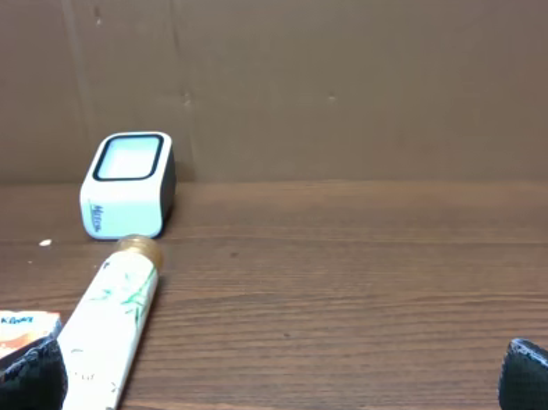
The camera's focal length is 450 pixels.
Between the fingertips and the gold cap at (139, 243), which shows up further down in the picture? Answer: In the picture, the fingertips appear further down.
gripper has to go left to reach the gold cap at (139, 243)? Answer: yes
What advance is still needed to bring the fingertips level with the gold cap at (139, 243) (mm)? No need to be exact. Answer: Along the tool axis, the gold cap at (139, 243) sits beyond the tool tip by 291 millimetres.
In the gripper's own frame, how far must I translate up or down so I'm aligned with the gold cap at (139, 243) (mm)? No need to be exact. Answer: The gripper's vertical error to the gold cap at (139, 243), expressed in its own frame, is 142 millimetres down.
